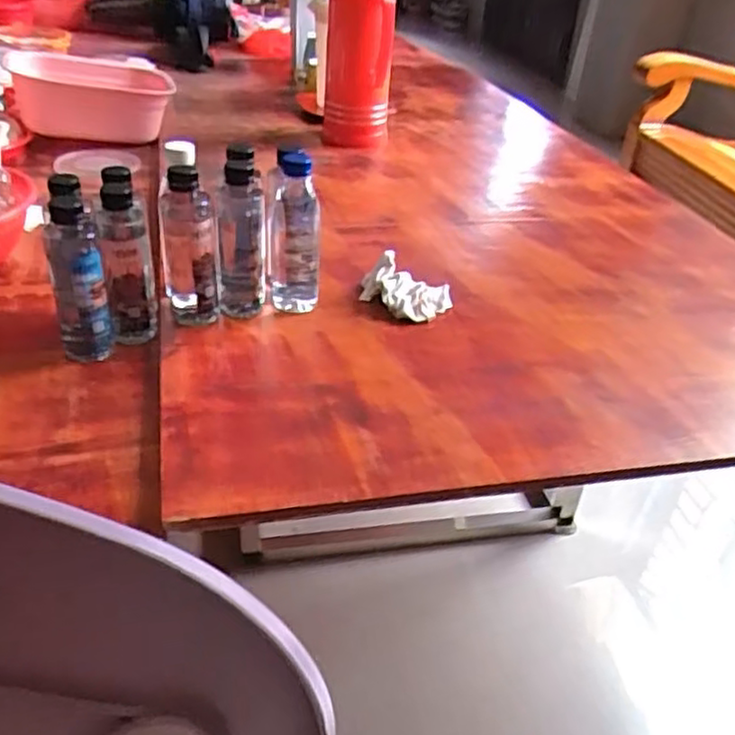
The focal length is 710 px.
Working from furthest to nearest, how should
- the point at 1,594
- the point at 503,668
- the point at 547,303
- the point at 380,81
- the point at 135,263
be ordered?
the point at 380,81, the point at 503,668, the point at 547,303, the point at 135,263, the point at 1,594

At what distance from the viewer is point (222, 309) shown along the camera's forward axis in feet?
2.804

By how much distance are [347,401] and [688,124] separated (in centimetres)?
237.2

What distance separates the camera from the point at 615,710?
3.381 ft

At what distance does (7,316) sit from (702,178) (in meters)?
2.368

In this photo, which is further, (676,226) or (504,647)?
(676,226)

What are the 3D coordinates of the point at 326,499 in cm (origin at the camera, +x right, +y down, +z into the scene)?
(-3.5, 11.2, 59.8)

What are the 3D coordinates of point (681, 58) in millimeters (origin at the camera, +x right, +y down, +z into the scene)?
(1083, -1064, 2442)

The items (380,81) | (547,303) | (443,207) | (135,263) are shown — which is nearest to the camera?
(135,263)

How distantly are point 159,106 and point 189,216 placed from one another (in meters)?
0.764

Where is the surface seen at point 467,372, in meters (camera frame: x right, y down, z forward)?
(0.110, 0.005, 0.778)

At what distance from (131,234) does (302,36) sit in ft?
4.283

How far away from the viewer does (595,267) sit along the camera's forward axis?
103.5 cm

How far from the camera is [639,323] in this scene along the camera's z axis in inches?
36.03

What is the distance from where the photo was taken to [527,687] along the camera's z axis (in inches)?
41.05

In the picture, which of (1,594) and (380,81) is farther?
(380,81)

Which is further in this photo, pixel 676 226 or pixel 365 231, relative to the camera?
pixel 676 226

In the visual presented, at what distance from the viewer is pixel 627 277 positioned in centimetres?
102.1

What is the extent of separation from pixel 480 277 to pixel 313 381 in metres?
0.359

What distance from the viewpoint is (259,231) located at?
0.815 metres

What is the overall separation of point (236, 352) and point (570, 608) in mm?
754

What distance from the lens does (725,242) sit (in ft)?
3.819

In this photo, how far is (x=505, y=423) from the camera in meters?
0.716
